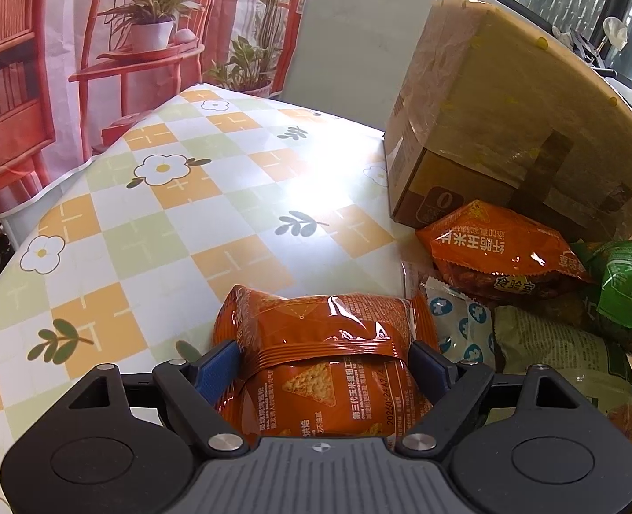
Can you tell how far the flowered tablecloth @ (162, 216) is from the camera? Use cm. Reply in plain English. Roughly 21.9 cm from the viewpoint.
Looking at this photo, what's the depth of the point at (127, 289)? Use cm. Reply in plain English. The camera is 17.2 cm from the point at (127, 289).
